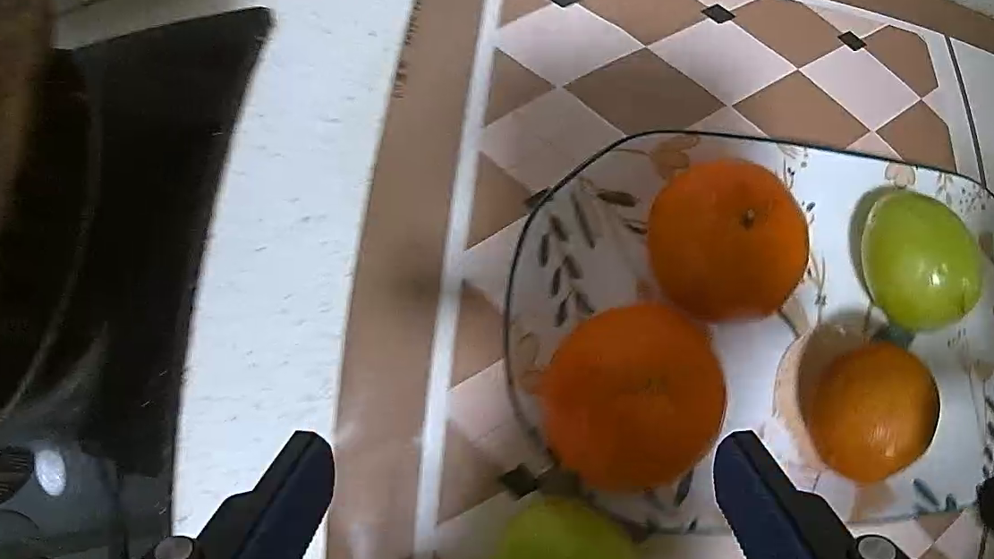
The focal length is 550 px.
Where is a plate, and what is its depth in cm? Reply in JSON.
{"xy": [579, 260], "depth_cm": 21.9}
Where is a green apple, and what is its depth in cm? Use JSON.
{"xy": [921, 260], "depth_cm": 17.0}
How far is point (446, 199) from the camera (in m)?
0.242
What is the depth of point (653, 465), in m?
0.163
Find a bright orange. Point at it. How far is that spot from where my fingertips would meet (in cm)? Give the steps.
Where the fingertips would meet: pixel (519, 426), depth ~ 13.1 cm
Bright orange: pixel (633, 389), depth ~ 16.2 cm
Ahead = object depth - fingertip depth = 16.2 - 13.1 = 3.1 cm
Right of the fingertips ~ 3.5 cm
Down from the fingertips ~ -0.3 cm
Distance = sqrt(ahead**2 + right**2 + down**2) = sqrt(3.1**2 + 3.5**2 + (-0.3)**2) = 4.7 cm
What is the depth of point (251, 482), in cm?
22.3
